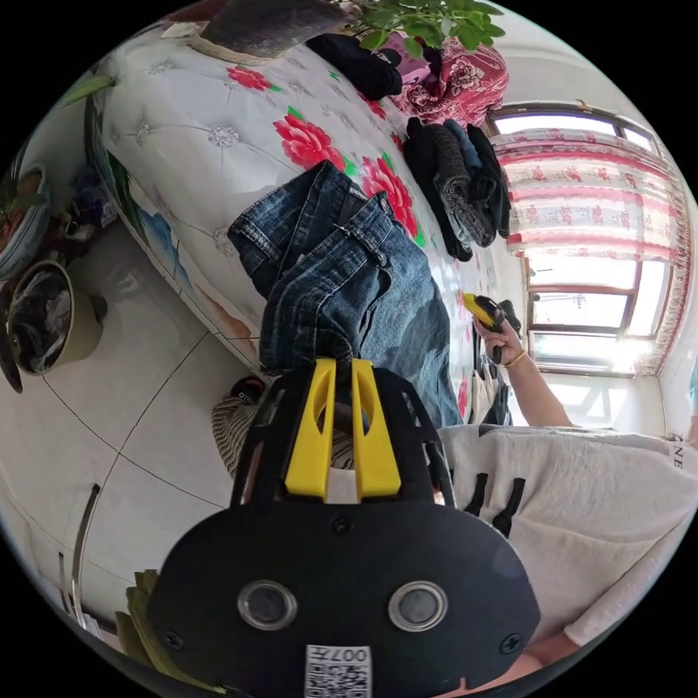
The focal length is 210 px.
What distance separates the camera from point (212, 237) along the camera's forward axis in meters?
0.183

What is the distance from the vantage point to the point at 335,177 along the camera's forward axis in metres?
0.203

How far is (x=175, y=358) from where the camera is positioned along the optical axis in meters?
0.711

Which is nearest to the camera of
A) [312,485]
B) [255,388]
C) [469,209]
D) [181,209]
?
[312,485]

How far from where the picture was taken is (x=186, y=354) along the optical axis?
748 mm

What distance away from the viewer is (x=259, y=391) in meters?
0.879

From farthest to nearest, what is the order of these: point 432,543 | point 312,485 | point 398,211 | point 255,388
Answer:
point 255,388
point 398,211
point 312,485
point 432,543

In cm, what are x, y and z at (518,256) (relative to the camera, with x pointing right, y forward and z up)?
(162.7, 155.8, 90.8)

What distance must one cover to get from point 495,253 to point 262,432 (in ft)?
7.932

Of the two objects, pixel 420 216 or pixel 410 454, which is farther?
pixel 420 216

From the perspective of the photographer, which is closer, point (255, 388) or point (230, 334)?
point (230, 334)

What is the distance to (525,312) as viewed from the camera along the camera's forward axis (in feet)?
6.536

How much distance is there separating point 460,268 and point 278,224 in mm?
877

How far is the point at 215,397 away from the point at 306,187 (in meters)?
0.941

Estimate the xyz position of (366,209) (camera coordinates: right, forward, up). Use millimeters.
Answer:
(19, 208, 154)

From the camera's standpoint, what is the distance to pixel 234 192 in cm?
15.8

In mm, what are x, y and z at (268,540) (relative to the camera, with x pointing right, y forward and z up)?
(-21, 38, -49)

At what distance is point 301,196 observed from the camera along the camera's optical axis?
0.629ft

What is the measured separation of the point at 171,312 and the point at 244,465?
3.181 feet

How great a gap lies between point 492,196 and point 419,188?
215 millimetres

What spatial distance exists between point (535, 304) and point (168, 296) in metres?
3.414

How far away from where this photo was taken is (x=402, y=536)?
0.041m

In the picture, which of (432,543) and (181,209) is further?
(181,209)
